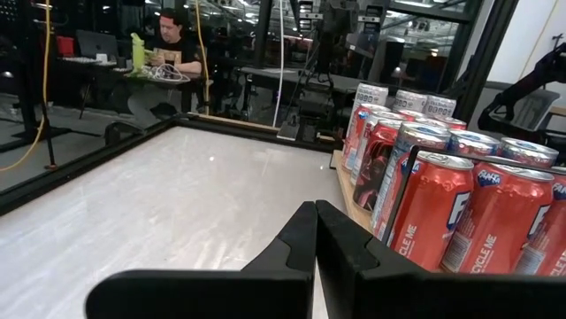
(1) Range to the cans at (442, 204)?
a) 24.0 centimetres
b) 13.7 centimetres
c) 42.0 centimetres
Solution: a
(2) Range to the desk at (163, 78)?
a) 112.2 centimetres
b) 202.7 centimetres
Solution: b
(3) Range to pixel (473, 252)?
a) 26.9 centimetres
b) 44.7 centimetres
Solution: a
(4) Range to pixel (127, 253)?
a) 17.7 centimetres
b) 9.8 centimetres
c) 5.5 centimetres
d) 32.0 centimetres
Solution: d
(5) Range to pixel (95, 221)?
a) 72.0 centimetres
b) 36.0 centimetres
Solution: b
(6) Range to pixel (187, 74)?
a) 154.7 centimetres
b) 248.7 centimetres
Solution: b
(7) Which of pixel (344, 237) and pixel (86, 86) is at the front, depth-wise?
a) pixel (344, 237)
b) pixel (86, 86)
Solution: a
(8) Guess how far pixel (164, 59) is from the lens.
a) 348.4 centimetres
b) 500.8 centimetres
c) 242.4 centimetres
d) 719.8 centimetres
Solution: c
